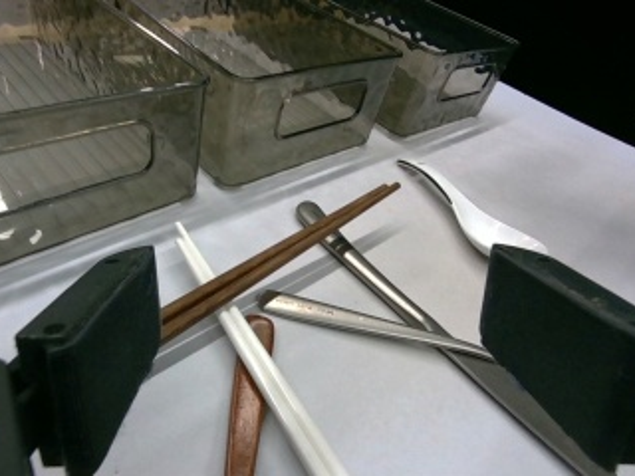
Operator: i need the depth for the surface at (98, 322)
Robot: The depth is 2.6 in.
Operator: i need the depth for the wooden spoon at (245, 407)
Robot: The depth is 6.8 in.
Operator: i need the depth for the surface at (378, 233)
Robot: The depth is 11.2 in.
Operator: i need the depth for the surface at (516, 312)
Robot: The depth is 3.4 in.
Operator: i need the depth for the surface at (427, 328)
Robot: The depth is 9.0 in.
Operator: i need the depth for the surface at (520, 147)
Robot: The depth is 17.4 in.
